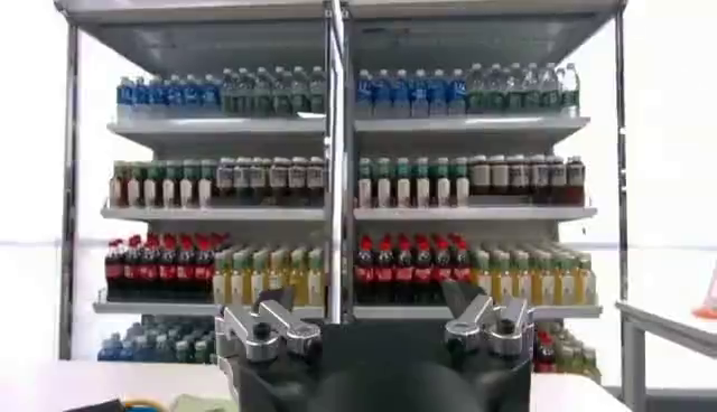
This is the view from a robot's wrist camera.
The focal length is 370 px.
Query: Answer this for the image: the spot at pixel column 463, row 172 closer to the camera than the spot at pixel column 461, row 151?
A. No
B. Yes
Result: B
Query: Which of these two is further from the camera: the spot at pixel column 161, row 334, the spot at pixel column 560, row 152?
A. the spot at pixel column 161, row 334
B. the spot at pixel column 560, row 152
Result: B
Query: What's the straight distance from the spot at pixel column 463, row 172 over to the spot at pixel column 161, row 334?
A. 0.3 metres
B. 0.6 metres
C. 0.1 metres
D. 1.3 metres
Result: D
